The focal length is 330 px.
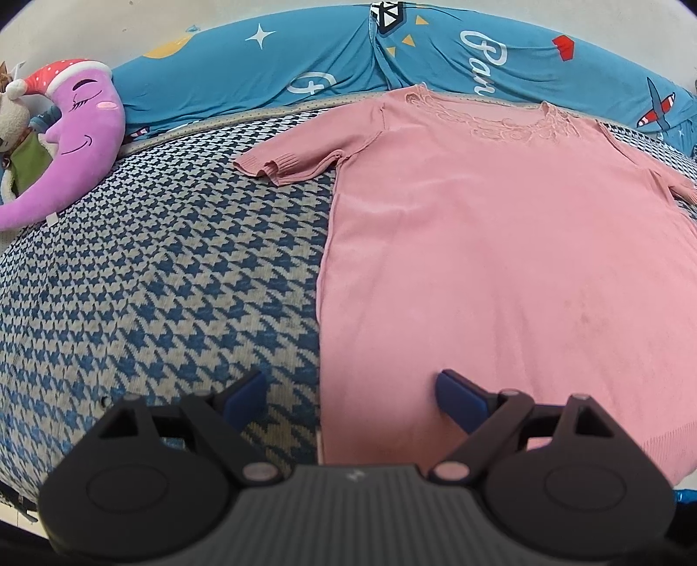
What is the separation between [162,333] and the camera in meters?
0.181

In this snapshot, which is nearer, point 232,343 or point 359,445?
point 359,445

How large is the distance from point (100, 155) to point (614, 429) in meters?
0.564

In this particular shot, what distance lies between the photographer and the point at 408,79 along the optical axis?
403 millimetres

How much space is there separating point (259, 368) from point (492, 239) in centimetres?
17.4

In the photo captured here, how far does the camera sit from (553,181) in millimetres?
259

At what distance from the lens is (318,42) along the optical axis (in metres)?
0.372

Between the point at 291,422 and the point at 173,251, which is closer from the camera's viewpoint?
the point at 291,422

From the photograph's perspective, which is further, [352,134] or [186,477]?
[352,134]

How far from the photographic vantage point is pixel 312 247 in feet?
0.743

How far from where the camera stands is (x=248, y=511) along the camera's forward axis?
0.046m

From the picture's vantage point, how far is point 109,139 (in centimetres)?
32.8

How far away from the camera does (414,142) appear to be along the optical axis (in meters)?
0.304

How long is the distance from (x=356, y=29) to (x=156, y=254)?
423mm

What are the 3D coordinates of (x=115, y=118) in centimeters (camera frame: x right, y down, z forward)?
(-36.4, -27.5, 33.1)

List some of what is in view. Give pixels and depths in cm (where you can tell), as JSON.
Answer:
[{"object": "blue printed quilt", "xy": [304, 74], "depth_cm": 40.1}, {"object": "blue-and-grey houndstooth cover", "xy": [166, 278], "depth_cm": 21.0}, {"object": "purple moon plush", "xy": [74, 143]}]

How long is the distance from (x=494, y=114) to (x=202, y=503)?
49.1cm

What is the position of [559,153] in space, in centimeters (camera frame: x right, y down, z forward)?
(23.8, -17.1, 29.6)
